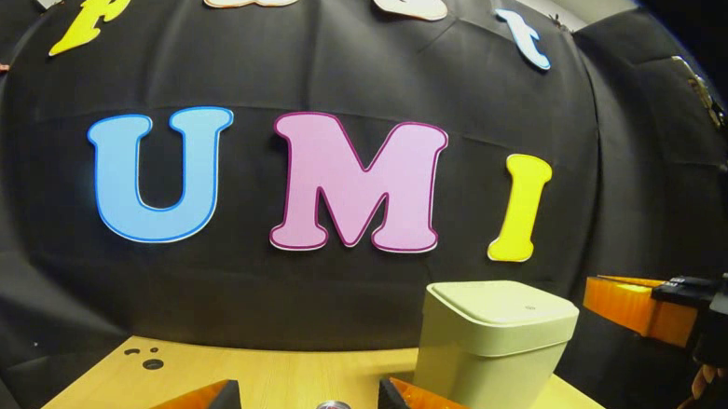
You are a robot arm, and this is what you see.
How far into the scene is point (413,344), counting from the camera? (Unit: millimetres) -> Somewhere near 699mm.
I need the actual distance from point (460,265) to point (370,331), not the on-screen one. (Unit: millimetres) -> I'd say 279mm.
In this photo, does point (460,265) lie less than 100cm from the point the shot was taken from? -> Yep
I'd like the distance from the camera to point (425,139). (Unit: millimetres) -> Somewhere near 631mm.
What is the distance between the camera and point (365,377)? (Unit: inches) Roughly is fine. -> About 23in from the camera.
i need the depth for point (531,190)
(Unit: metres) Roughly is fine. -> That's 0.71m.
